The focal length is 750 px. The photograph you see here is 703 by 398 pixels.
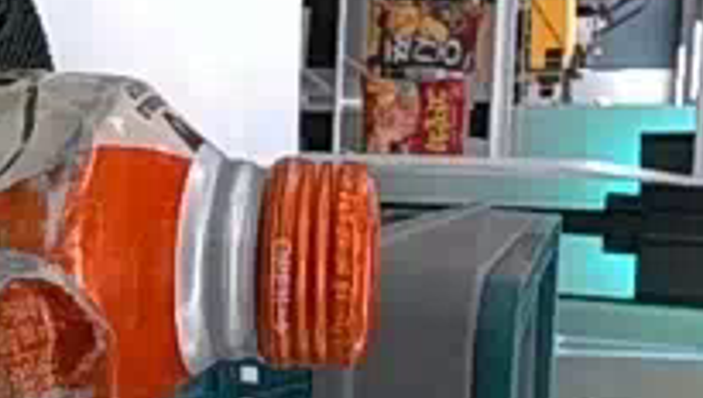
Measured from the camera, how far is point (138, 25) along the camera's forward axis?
466 millimetres

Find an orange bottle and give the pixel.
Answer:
(97, 283)

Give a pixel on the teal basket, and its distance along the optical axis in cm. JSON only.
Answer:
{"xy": [509, 300], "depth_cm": 20.6}

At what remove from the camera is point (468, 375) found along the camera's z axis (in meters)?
0.205

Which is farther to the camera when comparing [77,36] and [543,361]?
[543,361]

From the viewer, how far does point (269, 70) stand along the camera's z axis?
0.655 meters

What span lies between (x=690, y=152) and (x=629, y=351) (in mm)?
767

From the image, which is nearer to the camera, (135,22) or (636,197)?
(135,22)

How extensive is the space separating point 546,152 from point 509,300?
76.70 inches

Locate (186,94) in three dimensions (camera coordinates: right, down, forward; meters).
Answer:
(-0.115, -0.072, 0.517)

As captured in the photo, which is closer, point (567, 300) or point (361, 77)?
point (361, 77)

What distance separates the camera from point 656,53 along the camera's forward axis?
7.624m

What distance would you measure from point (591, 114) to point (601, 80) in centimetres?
606.2

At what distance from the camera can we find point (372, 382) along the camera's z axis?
21.2 centimetres

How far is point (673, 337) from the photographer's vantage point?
2089 millimetres

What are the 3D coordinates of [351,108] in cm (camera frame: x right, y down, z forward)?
(-0.1, -17.9, 149.7)

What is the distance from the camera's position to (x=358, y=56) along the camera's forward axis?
1.488 meters

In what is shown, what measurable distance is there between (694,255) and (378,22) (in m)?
0.747

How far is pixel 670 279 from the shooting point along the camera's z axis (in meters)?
1.453
